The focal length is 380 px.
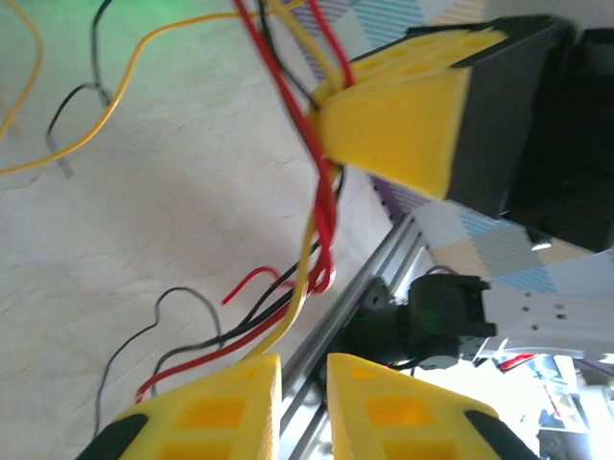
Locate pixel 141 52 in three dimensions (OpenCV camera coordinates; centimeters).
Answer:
(-15.0, -16.8, 35.1)

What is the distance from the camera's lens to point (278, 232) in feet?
1.354

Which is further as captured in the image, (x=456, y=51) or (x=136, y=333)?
(x=136, y=333)

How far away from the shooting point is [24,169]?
248mm

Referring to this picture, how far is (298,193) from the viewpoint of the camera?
1.516ft

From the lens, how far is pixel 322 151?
0.106 meters

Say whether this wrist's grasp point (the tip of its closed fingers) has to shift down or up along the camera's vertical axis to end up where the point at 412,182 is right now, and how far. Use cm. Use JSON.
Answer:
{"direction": "up", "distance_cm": 4.9}

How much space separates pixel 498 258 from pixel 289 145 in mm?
435

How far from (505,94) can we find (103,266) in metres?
0.263

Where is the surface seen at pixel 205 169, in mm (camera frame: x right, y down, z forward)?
(-93, -60, 365)

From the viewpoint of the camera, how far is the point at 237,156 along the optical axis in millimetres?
403

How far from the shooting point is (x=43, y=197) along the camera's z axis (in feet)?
0.822

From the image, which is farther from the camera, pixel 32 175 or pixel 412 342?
pixel 412 342

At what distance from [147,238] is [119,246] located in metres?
0.023

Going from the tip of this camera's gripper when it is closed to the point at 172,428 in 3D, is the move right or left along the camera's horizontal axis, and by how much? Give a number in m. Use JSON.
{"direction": "left", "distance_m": 0.022}

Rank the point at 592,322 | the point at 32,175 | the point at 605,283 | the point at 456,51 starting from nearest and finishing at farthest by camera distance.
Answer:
the point at 456,51, the point at 32,175, the point at 592,322, the point at 605,283

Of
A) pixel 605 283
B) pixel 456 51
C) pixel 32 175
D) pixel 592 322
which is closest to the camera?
pixel 456 51

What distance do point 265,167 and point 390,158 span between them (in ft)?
1.112

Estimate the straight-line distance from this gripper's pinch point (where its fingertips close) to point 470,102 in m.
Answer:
0.080

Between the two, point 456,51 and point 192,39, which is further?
point 192,39

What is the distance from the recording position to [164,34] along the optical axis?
381 millimetres

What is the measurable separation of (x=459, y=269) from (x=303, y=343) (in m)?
0.433

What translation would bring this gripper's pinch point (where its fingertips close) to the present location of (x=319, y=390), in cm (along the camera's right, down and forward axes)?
(1.8, 12.7, 28.9)

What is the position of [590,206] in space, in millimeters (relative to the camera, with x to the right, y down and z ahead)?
(90, -8, 116)

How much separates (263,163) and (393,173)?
1.117ft

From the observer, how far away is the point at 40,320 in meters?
0.228

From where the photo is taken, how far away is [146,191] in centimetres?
30.9
